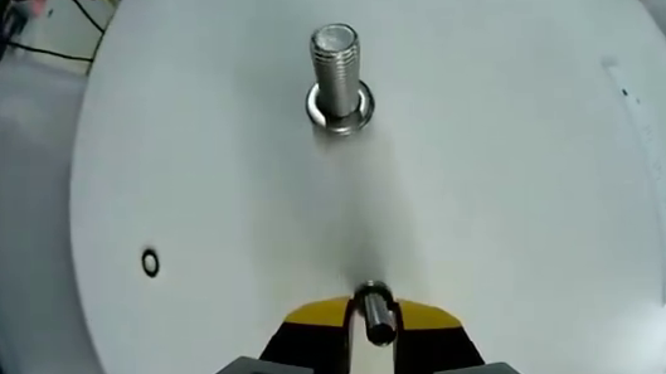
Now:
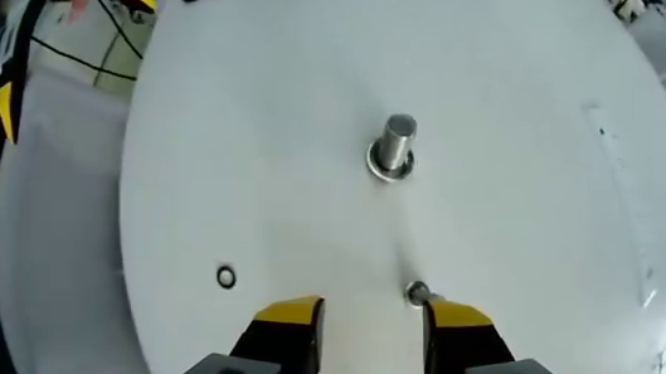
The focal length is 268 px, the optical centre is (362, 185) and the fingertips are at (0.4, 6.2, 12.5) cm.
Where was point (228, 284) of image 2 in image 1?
[153, 271]
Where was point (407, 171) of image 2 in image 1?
[365, 120]
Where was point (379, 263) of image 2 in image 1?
[331, 240]
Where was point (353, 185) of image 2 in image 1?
[295, 142]
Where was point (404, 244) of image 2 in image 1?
[363, 213]
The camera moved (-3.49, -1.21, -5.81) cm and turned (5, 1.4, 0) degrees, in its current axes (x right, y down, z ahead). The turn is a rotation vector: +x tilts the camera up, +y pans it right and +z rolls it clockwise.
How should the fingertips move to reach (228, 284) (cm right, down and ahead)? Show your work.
In image 1: (153, 271)
Lens distortion: too large to triangulate
Depth ≈ 18.2 cm
Right of the camera ≈ -10.5 cm
Down from the camera ≈ 7.8 cm
Offset = (right, down, depth) - fingertips = (-10.5, 7.8, 18.2) - (0.4, 6.2, 12.5) = (-10.9, 1.6, 5.7) cm
Between the fingers? no
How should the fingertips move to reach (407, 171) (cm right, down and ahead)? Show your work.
In image 1: (365, 120)
Lens distortion: small
Without the rotation = (365, 120) rotated by (-5, -1.4, 0) degrees = (358, 144)
Disparity in x = 358 - 407 = -49 px
Pixels from centre = 358 - 362 = -4 px
Depth = (focal length * move right - pixels from centre * move ahead) / disparity = (268 * (-3.49) - (-4) * (-5.81)) / (-49) = (-935.32 - 23.24) / (-49) = -958.56 / (-49) = 19.6 cm
Right of the camera = (x - centre x) * depth / focal length = (407 - 362) * 19.6 / 268 = 3.3 cm
Down from the camera = (y - centre y) * depth / focal length = (171 - 185) * 19.6 / 268 = -1.0 cm
Offset = (right, down, depth) - fingertips = (3.3, -1.0, 19.6) - (0.4, 6.2, 12.5) = (2.9, -7.2, 7.1) cm
Between the fingers? no
